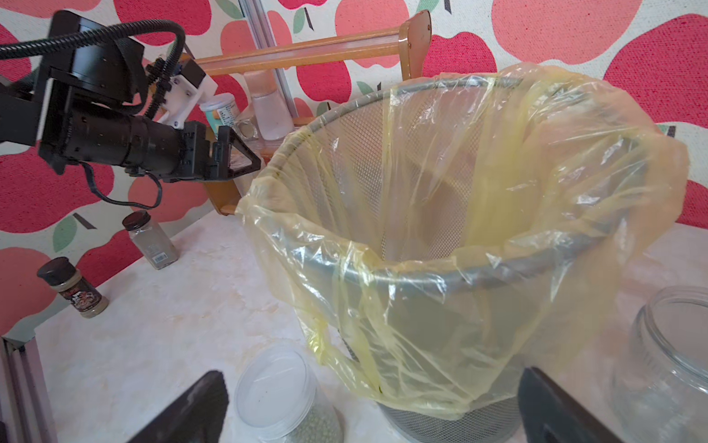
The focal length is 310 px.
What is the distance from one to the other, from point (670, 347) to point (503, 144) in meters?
0.179

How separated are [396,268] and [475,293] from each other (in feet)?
0.105

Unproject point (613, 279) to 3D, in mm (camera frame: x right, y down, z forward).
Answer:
(112, 23, 126)

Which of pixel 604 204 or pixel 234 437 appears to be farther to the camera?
pixel 234 437

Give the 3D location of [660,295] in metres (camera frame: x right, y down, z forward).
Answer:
(0.242, 0.054, 0.230)

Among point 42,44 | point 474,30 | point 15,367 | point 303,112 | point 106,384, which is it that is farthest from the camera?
point 303,112

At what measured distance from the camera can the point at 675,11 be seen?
35.5 cm

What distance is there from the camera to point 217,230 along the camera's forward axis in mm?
695

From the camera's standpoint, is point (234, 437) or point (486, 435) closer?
point (486, 435)

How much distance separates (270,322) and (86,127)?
31.1 centimetres

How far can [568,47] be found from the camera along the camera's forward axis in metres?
0.439

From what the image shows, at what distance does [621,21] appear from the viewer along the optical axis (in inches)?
15.33

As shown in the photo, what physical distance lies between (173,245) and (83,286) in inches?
5.80

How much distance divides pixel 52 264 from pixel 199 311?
24.8 centimetres

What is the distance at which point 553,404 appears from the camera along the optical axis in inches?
3.05

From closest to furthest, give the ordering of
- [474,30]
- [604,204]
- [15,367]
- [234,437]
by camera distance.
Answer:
1. [604,204]
2. [234,437]
3. [474,30]
4. [15,367]

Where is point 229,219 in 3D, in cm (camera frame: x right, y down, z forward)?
(-28.4, -0.5, 71.4)

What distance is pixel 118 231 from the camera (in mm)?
686

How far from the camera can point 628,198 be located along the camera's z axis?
126 millimetres

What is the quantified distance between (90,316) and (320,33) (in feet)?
2.280

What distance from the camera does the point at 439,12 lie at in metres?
0.520

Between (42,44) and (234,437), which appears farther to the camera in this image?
(234,437)

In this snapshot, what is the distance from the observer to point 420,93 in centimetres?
28.8
